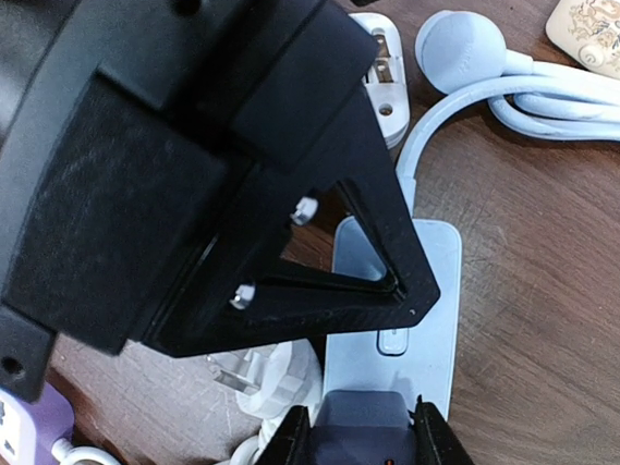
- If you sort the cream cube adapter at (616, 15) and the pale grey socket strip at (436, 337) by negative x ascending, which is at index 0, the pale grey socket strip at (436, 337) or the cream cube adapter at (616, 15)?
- the cream cube adapter
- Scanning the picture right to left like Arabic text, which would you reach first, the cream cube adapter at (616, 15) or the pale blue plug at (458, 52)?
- the cream cube adapter
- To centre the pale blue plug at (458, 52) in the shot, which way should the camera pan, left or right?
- right
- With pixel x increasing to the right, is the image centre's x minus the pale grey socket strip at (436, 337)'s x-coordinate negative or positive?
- negative
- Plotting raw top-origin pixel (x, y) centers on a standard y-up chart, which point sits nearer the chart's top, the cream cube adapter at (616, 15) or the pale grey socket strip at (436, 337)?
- the pale grey socket strip
